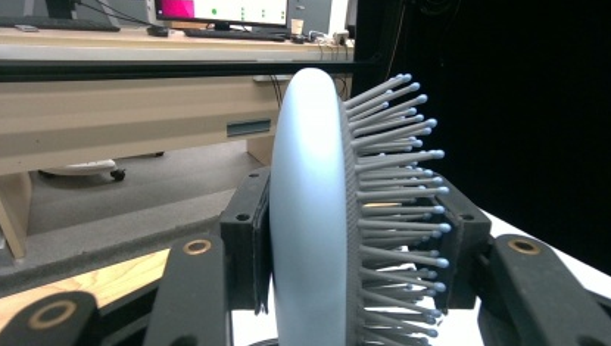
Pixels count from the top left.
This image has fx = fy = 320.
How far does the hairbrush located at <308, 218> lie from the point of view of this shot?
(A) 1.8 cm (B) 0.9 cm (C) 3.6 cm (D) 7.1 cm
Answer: (D)
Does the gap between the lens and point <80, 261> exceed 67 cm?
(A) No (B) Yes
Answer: (B)
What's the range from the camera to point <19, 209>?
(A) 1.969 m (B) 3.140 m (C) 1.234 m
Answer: (C)
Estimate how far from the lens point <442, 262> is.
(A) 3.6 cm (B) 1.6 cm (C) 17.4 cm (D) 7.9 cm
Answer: (D)
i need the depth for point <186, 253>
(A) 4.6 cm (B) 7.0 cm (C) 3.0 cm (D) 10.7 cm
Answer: (B)
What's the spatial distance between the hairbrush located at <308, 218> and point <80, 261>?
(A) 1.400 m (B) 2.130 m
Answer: (A)
